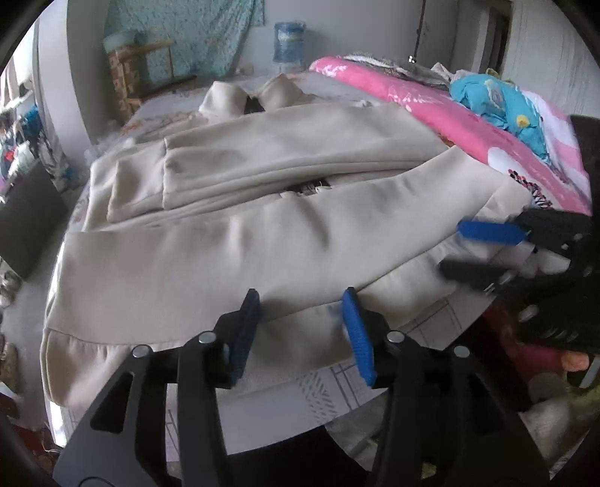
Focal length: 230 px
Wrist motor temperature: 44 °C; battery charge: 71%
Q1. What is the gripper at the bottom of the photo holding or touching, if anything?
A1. It doesn't seem to be holding anything; its jaws are open in front of the beige cloth.

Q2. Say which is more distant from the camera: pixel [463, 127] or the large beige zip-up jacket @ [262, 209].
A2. pixel [463, 127]

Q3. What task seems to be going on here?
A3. Folding a garment

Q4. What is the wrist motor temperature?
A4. The wrist motor temperature is 44 °C.

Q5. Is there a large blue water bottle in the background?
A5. Yes, there is a large blue water bottle near the back wall.

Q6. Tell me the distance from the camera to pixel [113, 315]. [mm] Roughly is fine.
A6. 116 millimeters

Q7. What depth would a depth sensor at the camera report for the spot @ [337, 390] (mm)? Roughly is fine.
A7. 108 millimeters

